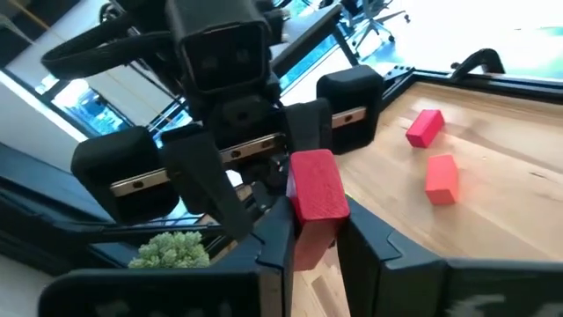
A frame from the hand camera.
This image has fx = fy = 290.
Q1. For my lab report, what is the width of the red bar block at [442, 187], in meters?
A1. 0.039 meters.

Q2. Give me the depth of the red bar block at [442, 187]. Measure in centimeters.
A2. 35.7 centimeters.

